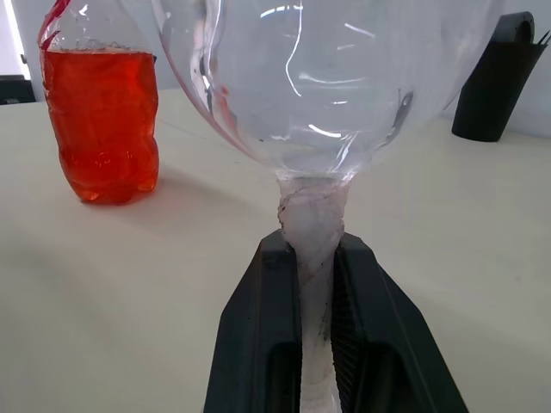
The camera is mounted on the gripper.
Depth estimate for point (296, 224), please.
7.8 cm
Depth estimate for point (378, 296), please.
6.6 cm
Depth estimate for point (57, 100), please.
21.9 cm
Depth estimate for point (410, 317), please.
6.4 cm
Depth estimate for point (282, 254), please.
7.5 cm
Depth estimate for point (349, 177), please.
8.4 cm
